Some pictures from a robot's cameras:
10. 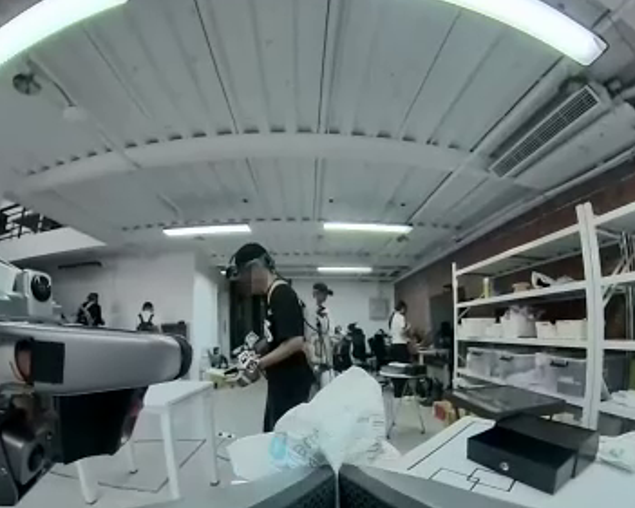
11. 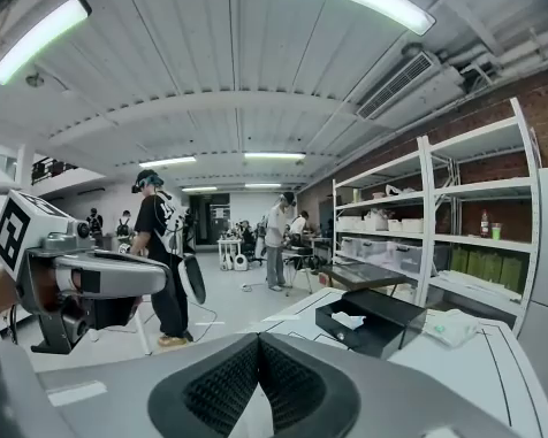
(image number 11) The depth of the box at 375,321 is 0.42m.
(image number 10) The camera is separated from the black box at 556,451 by 0.38m.
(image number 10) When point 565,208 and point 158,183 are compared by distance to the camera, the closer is point 565,208.
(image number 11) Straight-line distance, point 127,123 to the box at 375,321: 3.69m.
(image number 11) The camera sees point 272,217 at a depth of 2.79m.
